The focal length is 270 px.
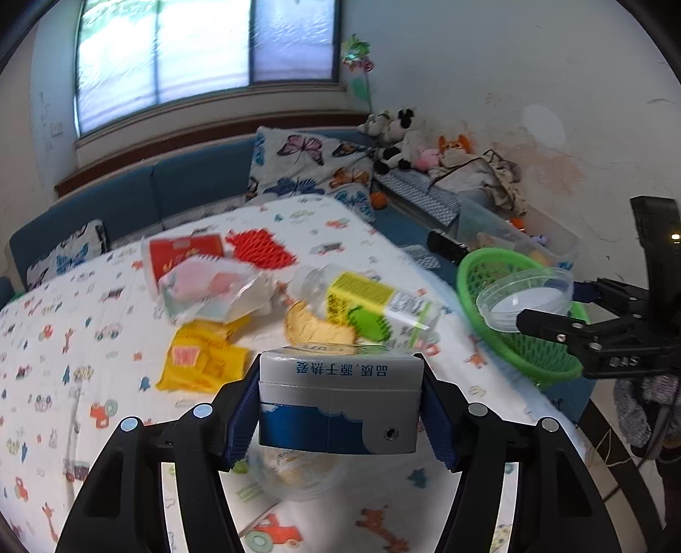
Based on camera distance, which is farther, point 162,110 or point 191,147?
point 162,110

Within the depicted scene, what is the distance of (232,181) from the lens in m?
1.110

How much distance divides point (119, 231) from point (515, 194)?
1.713 m

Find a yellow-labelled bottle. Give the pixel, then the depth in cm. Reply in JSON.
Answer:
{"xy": [369, 302], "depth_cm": 25.5}

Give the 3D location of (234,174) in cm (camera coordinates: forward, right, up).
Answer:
(110.1, -48.4, 47.3)

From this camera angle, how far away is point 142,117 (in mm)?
1180

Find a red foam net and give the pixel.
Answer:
(260,252)

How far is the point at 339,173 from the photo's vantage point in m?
1.180

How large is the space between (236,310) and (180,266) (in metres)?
0.082

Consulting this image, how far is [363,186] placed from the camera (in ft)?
4.065

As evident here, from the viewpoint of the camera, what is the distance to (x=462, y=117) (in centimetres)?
98.6

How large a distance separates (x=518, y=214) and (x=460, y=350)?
0.854 m

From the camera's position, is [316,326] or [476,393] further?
[316,326]

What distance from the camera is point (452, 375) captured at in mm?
247

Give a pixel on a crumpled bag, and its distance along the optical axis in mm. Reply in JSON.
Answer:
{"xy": [213, 289], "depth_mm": 237}

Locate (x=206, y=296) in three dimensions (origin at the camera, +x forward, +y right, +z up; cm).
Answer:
(24.1, -13.2, -1.8)

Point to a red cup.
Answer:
(182,254)

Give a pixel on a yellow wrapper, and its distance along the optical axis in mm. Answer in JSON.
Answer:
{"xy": [202, 360], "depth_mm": 220}

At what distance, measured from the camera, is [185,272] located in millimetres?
238

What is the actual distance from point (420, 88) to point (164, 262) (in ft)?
4.740

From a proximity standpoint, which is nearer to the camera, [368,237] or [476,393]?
[476,393]

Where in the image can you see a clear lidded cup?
(295, 469)

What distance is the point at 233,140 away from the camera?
1098 mm
